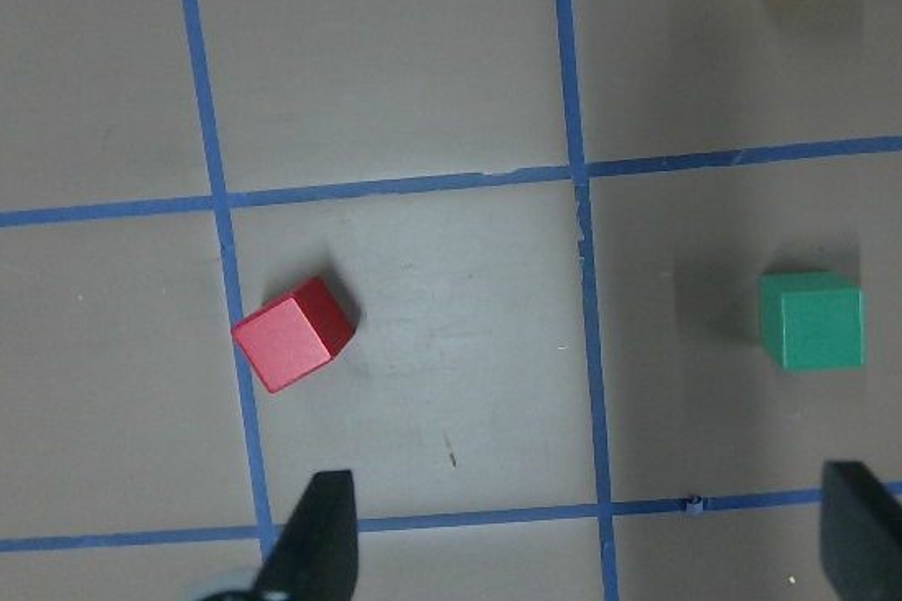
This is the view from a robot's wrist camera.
| fingertip-to-green block at (812, 308) distance | 0.34 metres |
| lateral gap from the gripper to the red block at (300, 330) | 0.15 metres to the left |
| the red block at (300, 330) offset from the fingertips along pointing direction | 0.31 metres |
